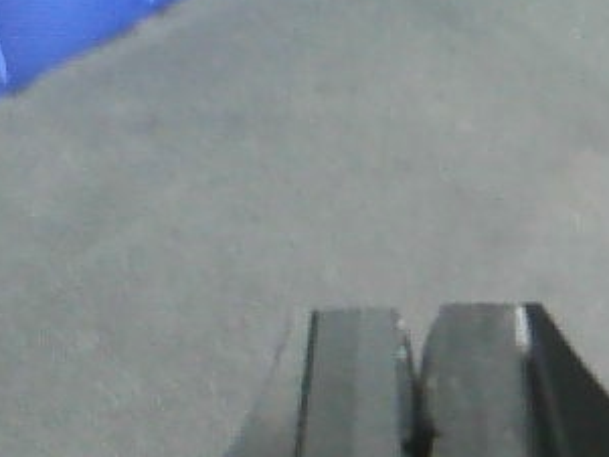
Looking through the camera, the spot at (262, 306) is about 420 mm away.
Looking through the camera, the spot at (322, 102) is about 524 mm away.
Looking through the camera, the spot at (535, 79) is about 530 mm away.
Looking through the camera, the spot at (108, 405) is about 389 mm away.
